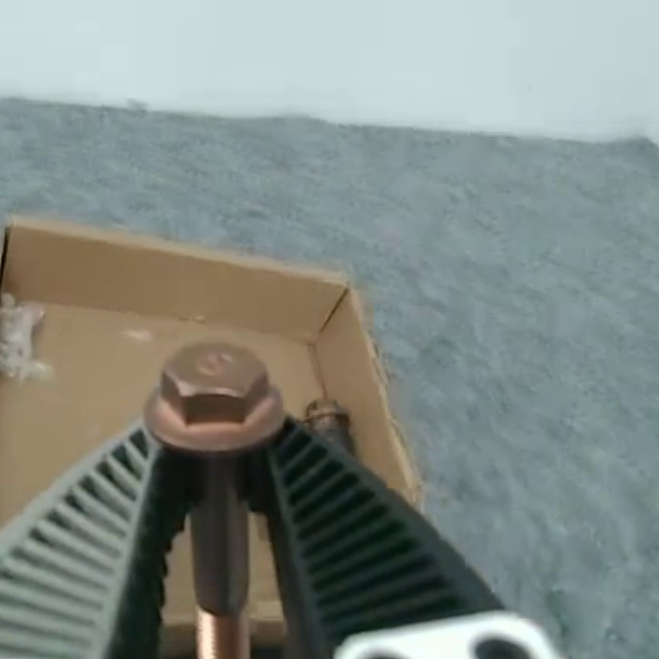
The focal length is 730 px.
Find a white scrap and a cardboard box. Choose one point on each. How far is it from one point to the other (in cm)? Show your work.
White scrap: pixel (17, 316), depth: about 29.3 cm
Cardboard box: pixel (126, 300), depth: about 32.9 cm
Difference across the image: about 3.6 cm
Depth difference = 32.9 - 29.3 = 3.6 cm
Total distance = sqrt(difference across the image^2 + depth difference^2) = sqrt(3.6^2 + 3.6^2) = 5.1 cm
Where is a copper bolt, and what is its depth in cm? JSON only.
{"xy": [215, 409], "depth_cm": 10.3}
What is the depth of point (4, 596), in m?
0.085
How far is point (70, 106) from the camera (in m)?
0.444
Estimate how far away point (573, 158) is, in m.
0.620
